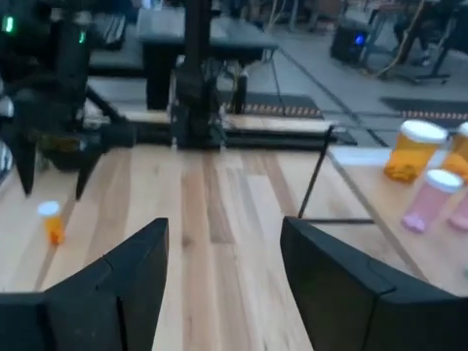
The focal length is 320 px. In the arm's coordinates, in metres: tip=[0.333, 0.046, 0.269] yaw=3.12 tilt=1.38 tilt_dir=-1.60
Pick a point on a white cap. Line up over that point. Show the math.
White cap: pixel (420, 131)
Spot straight below the gripper: below the picture
Error right in the picture ≈ 0.253 m
Error up in the picture ≈ 0.259 m
Picture right, in the arm's axes = (cos(yaw), sin(yaw)) = (cos(3.12), sin(3.12)) = (-1.000, 0.022)
Picture up, in the arm's axes = (-sin(yaw), cos(yaw)) = (-0.022, -1.000)
Move = error right * picture right + error up * picture up = 0.253 * (-1.000, 0.022) + 0.259 * (-0.022, -1.000) = (-0.259, -0.253) m
Target = tip + move = (0.333, 0.046) + (-0.259, -0.253) = (0.074, -0.207) m
Distance to move = sqrt((-0.259)^2 + (-0.253)^2) = 0.362 m
Lined up to begin with (within 0.02 m)? 0.362 >= 0.02, so no
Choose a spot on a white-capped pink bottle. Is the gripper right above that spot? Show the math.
White-capped pink bottle: pixel (442, 184)
Spot straight below the gripper: below the picture
Error right in the picture ≈ 0.213 m
Error up in the picture ≈ 0.155 m
Picture right, in the arm's axes = (cos(yaw), sin(yaw)) = (cos(3.12), sin(3.12)) = (-1.000, 0.022)
Picture up, in the arm's axes = (-sin(yaw), cos(yaw)) = (-0.022, -1.000)
Move = error right * picture right + error up * picture up = 0.213 * (-1.000, 0.022) + 0.155 * (-0.022, -1.000) = (-0.216, -0.150) m
Target = tip + move = (0.333, 0.046) + (-0.216, -0.150) = (0.117, -0.104) m
Distance to move = sqrt((-0.216)^2 + (-0.150)^2) = 0.263 m
Lined up (within 0.02 m)? 0.263 >= 0.02, so no
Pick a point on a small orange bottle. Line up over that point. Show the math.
Small orange bottle: pixel (50, 211)
Spot straight below the gripper: below the picture
Error right in the picture ≈ -0.198 m
Error up in the picture ≈ 0.252 m
Picture right, in the arm's axes = (cos(yaw), sin(yaw)) = (cos(3.12), sin(3.12)) = (-1.000, 0.022)
Picture up, in the arm's axes = (-sin(yaw), cos(yaw)) = (-0.022, -1.000)
Move = error right * picture right + error up * picture up = -0.198 * (-1.000, 0.022) + 0.252 * (-0.022, -1.000) = (0.192, -0.256) m
Target = tip + move = (0.333, 0.046) + (0.192, -0.256) = (0.525, -0.210) m
Distance to move = sqrt(0.192^2 + (-0.256)^2) = 0.320 m
Lined up to begin with (within 0.02 m)? 0.320 >= 0.02, so no
